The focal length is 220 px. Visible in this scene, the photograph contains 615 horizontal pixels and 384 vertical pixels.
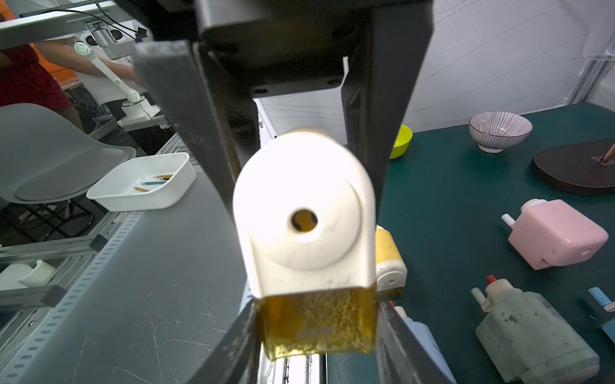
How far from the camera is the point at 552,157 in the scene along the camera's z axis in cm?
44.9

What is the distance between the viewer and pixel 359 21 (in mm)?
68

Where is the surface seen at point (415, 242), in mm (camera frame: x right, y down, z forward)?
(176, 92, 383)

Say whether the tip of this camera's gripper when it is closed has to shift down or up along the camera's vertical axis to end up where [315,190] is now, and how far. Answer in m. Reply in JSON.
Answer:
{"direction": "up", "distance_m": 0.050}

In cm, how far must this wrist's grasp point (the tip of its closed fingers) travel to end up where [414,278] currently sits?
30.1

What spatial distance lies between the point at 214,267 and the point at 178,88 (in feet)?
1.336

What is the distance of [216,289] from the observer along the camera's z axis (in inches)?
14.77

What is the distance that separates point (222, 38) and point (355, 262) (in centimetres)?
8.0

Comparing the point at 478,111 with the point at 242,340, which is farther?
the point at 478,111

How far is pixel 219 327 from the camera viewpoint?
328 mm

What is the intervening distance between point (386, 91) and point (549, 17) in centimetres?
71.2

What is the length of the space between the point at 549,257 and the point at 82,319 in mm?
736

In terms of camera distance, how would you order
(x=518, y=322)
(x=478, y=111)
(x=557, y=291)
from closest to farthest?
(x=518, y=322) < (x=557, y=291) < (x=478, y=111)

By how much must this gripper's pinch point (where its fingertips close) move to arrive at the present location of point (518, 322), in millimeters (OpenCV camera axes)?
(202, 76, 121)

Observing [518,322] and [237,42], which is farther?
[518,322]

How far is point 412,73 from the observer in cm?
6.9

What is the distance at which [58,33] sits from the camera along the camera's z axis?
0.526 meters

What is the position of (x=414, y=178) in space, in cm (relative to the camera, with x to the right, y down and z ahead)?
(22.8, -1.8, 49.8)

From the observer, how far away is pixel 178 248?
18.01 inches

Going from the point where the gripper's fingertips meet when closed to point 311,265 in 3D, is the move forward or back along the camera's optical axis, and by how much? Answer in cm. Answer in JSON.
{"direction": "back", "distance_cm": 2.3}

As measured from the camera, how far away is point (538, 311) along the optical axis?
0.213 metres

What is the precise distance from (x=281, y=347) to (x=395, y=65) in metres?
0.102

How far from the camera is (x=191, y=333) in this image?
0.329 m

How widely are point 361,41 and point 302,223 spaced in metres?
0.061

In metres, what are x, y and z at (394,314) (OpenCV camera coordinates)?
(0.030, 0.045, 0.082)

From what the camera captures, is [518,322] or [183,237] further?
[183,237]

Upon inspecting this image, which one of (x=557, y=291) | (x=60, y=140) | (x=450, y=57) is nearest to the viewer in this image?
(x=557, y=291)
